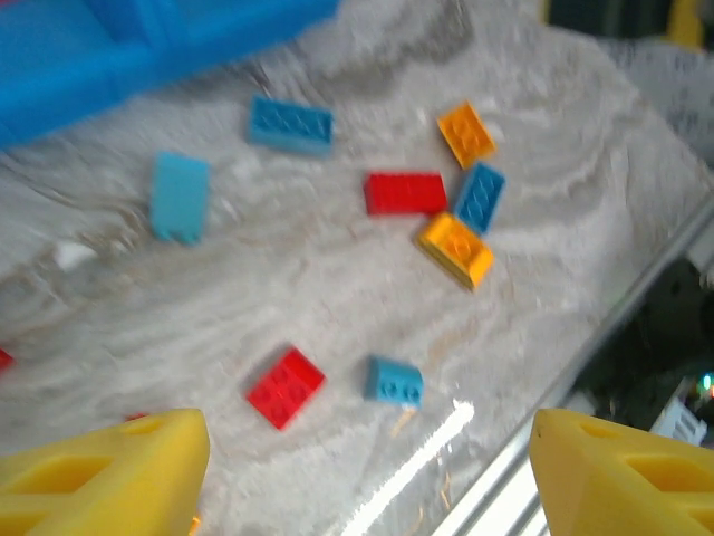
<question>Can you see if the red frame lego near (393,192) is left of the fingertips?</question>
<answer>no</answer>
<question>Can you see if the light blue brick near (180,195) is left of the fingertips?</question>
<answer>yes</answer>
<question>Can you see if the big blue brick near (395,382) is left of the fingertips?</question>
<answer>no</answer>
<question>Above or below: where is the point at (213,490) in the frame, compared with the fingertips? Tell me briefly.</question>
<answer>In the frame, the point at (213,490) is below the fingertips.</answer>
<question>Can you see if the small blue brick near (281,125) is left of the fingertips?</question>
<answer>yes</answer>
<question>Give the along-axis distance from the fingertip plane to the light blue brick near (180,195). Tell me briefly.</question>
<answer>8.0 inches forward.</answer>
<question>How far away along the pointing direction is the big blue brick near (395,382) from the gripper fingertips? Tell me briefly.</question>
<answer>Close to 6.3 inches.</answer>
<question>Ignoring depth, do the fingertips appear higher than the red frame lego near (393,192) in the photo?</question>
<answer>No.</answer>
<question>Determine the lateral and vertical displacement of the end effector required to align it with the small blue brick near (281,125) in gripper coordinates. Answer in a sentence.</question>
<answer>It's 2.6 inches left and 1.0 inches up in the gripper's frame.</answer>
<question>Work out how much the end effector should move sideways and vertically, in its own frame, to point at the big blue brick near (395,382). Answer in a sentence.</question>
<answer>In the gripper frame, pointing the fingers straight at the big blue brick near (395,382) calls for a shift of 0.7 inches right and 4.7 inches down.</answer>
